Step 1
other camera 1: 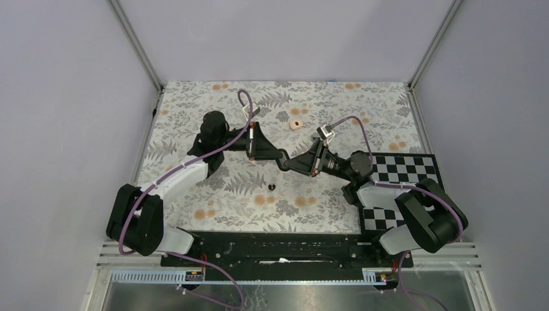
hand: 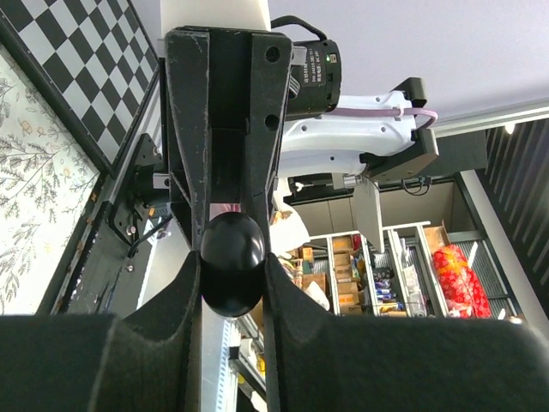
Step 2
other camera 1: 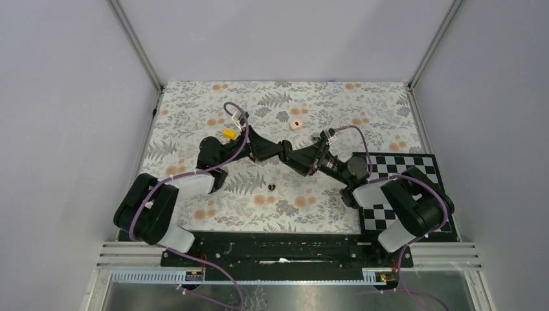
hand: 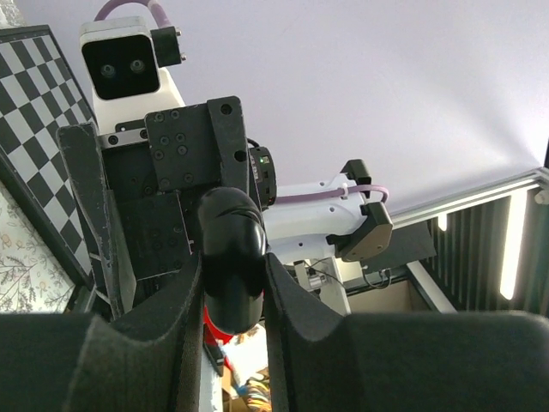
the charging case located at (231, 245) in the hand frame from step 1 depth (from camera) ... 12.6 cm.
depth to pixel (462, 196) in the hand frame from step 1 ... 469.9 cm.
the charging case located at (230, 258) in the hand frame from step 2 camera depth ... 12.7 cm.
